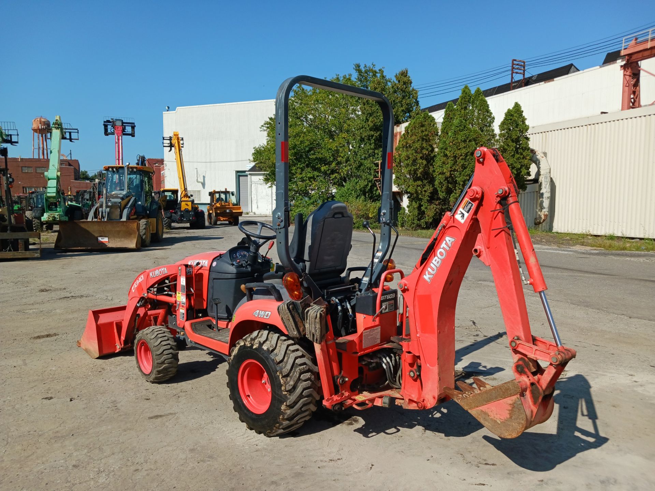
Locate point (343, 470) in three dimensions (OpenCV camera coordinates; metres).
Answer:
(0.10, 1.49, 3.38)

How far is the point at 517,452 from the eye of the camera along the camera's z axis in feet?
11.8

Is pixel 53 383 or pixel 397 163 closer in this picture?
pixel 53 383

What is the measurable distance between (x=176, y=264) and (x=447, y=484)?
364cm

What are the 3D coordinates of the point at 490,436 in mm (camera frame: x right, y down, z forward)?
(1240, 1453, 3879)

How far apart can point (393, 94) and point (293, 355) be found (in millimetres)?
30726

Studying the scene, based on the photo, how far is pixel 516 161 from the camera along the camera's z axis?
21.2 meters

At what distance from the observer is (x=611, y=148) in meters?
19.5

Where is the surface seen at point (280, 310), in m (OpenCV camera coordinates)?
(-0.34, 0.47, 3.68)

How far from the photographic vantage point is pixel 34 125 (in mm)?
55312

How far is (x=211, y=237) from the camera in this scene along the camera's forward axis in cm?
2311

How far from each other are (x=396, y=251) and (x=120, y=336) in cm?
1124

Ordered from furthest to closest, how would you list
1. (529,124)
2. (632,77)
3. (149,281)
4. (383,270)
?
(529,124), (632,77), (149,281), (383,270)

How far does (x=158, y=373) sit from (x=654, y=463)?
4166 millimetres

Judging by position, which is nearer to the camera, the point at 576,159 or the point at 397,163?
the point at 576,159

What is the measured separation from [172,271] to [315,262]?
2.16 m

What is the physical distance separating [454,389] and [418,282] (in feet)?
2.61

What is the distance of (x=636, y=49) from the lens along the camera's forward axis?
1998cm

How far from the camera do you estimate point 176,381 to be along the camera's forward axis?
17.0ft

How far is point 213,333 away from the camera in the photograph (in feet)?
16.5

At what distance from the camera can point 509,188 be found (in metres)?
3.18

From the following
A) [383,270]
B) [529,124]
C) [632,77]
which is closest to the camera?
[383,270]

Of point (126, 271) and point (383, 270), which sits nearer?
point (383, 270)
